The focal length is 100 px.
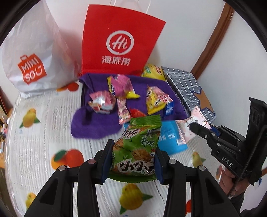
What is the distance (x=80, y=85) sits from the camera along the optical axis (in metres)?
0.313

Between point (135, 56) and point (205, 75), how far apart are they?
0.555 meters

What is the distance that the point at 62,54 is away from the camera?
0.201 m

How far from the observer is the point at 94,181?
0.061 m

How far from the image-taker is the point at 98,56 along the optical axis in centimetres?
26.7

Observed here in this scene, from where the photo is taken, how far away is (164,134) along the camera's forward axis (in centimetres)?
21.9

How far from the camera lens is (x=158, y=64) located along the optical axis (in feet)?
1.628

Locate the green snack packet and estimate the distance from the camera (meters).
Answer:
(138,148), 0.095 meters

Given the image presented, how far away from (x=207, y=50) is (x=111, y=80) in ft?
2.165

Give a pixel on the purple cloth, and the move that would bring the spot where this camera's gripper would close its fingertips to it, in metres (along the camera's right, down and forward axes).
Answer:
(93,127), offset (-0.079, -0.011, 0.075)

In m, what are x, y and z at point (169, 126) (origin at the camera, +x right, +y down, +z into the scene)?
(0.092, 0.026, 0.238)

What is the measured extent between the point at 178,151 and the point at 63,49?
16.05 inches

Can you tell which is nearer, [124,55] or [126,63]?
[124,55]

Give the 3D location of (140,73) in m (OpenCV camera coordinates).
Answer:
(0.033, -0.164, 0.372)

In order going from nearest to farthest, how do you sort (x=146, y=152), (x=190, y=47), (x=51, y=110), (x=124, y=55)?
1. (x=146, y=152)
2. (x=51, y=110)
3. (x=124, y=55)
4. (x=190, y=47)

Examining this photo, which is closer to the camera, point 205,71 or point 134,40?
point 134,40

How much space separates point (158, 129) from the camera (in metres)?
0.106

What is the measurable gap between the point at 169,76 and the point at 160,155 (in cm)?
40.0

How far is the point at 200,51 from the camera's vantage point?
457 millimetres
